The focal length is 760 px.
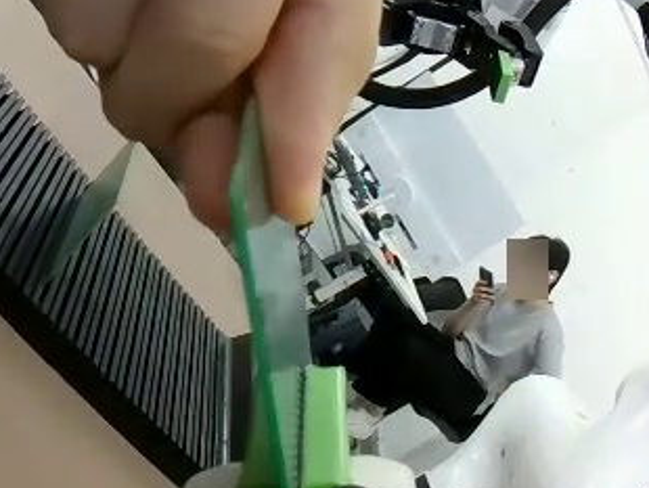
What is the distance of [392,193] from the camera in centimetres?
265.9

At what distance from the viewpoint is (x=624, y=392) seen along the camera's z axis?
745 mm

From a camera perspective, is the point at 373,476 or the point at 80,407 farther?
the point at 80,407

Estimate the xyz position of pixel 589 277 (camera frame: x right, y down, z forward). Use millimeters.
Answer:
(1320, 173, 3630)

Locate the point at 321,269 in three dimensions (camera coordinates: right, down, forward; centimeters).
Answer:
(-1.0, 9.6, 289.0)

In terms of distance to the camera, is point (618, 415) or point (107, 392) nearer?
point (107, 392)

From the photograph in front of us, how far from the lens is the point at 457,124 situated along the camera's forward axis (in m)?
2.464

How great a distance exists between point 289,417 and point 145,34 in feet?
0.240

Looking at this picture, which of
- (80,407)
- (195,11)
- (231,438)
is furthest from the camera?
(231,438)

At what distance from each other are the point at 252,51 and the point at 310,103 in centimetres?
1.5

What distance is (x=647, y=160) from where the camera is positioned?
384.4cm

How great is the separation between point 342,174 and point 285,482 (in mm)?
2597

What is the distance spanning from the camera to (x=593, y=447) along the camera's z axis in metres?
0.722

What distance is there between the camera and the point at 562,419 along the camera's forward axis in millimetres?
761

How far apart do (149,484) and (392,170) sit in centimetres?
222.1

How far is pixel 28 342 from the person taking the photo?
0.428 metres

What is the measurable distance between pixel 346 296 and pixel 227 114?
2739 millimetres

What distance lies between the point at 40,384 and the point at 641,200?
3.768 metres

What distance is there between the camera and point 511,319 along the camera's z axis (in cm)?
302.8

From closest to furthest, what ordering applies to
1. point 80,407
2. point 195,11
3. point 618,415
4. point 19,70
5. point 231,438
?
1. point 195,11
2. point 80,407
3. point 231,438
4. point 19,70
5. point 618,415

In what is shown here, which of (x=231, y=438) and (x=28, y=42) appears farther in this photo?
(x=28, y=42)

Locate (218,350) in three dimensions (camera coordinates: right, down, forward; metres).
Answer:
(-0.089, 0.092, 0.640)

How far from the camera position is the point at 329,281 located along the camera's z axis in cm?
283.3
